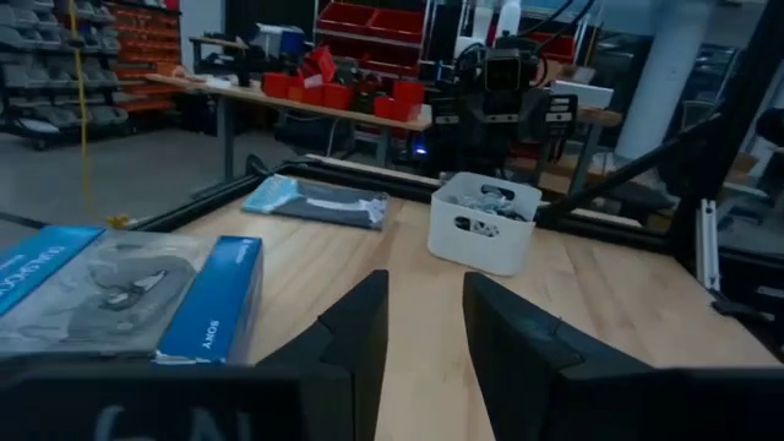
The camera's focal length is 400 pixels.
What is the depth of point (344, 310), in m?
0.08
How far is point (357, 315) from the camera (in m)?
0.08
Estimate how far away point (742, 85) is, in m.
0.59
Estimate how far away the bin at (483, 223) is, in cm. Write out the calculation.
True span ≈ 13.1 cm
Opposite edges: (430, 211), (532, 234)
Apparent span = √((532 - 430)² + (234 - 211)²) = 105 px
Distance from the camera = focal length · true span / apparent span = 400 · 13.1 / 105 = 49.9 cm
